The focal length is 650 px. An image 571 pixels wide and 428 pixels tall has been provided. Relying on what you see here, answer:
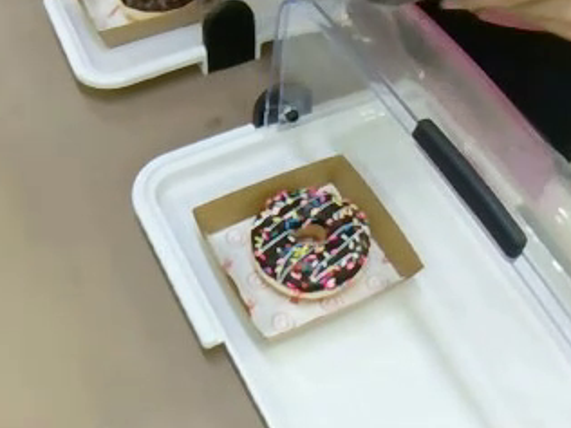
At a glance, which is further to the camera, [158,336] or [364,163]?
[364,163]

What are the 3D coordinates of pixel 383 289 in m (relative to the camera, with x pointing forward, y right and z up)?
(0.495, 0.076, -0.057)

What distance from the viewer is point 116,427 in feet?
1.468

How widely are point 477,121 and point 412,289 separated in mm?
183

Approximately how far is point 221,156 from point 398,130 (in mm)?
172

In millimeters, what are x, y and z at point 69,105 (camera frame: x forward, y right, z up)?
(627, -215, 112)

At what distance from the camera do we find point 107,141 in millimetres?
602

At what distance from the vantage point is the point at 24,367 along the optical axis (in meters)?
0.469

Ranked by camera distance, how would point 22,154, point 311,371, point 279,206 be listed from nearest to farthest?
point 311,371 → point 279,206 → point 22,154

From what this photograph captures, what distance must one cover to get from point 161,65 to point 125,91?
4.7cm

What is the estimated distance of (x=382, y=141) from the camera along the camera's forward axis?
60.8 cm

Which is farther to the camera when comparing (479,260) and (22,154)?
(22,154)

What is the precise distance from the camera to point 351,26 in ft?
1.445

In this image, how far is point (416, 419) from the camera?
1.504ft

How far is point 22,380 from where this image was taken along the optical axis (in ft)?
1.519

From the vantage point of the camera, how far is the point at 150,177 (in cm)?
54.5

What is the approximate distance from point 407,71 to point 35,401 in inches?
14.01

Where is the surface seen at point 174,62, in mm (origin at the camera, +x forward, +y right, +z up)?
(631, -109, 151)

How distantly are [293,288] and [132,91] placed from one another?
0.284 m

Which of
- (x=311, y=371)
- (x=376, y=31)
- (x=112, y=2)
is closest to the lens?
(x=376, y=31)

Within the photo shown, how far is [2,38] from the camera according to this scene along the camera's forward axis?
0.687 meters

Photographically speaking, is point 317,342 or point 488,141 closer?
point 488,141

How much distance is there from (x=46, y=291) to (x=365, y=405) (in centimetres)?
27.1
